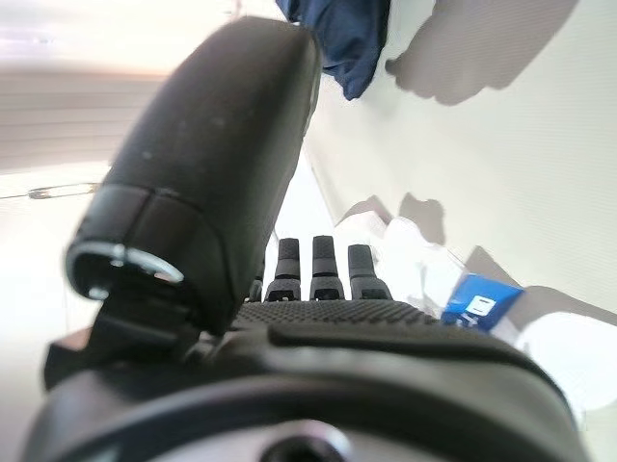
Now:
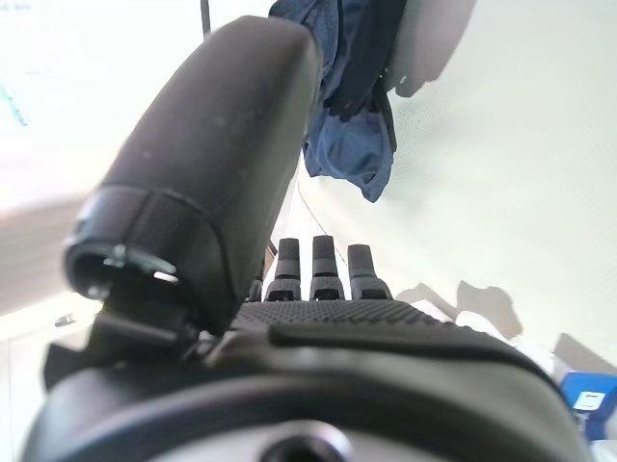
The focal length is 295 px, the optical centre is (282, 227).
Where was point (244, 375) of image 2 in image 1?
on the gripper
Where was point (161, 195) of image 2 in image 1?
on the gripper
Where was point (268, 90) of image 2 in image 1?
on the gripper
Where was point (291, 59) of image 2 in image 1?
on the gripper
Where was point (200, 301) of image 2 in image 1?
on the gripper
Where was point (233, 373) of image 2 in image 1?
on the gripper
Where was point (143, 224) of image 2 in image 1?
on the gripper
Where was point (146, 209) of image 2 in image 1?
on the gripper
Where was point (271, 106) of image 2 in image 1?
on the gripper
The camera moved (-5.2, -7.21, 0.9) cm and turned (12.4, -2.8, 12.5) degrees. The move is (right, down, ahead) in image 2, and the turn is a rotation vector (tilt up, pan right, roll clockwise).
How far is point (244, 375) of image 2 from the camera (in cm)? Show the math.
Same point in image 1: it moves with the camera, so can't triangulate
Depth by eye ≈ 5.1 cm
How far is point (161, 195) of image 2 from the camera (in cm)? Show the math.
Same point in image 1: it moves with the camera, so can't triangulate
Depth by eye ≈ 5.2 cm
